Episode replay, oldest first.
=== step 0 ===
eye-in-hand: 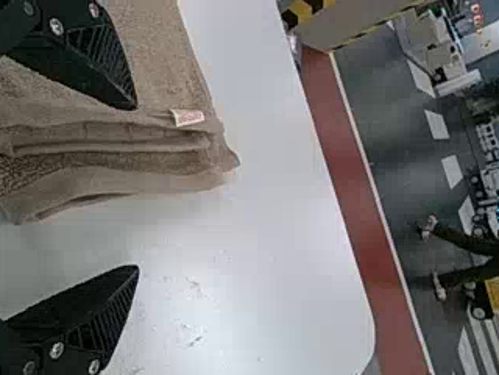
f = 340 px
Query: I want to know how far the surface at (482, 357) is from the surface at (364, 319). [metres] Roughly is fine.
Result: Close to 5.0 metres.
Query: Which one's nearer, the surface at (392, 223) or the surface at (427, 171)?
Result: I'd say the surface at (392, 223).
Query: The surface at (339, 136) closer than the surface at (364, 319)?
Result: no
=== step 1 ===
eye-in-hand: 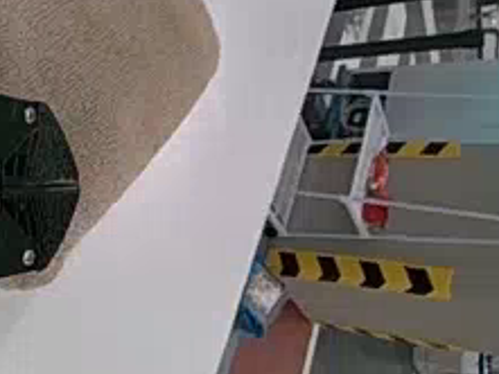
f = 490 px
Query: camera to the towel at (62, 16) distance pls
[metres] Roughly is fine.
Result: Close to 0.2 metres.
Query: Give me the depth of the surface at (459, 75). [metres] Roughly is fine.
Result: Maybe 2.4 metres.
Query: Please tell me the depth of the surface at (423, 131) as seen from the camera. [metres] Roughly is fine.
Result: That's 2.3 metres.
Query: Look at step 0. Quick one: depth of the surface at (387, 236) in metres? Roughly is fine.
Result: The surface at (387, 236) sits about 2.8 metres away.
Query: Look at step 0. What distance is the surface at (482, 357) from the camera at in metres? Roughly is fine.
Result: Roughly 4.1 metres from the viewpoint.
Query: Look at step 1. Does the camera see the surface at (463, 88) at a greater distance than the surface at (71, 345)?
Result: yes
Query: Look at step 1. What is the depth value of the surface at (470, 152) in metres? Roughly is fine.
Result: Somewhere near 2.2 metres.
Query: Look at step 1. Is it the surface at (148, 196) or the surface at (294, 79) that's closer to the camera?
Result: The nearer one is the surface at (148, 196).
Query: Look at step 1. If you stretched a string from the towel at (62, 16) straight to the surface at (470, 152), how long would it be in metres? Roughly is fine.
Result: Estimated: 2.2 metres.
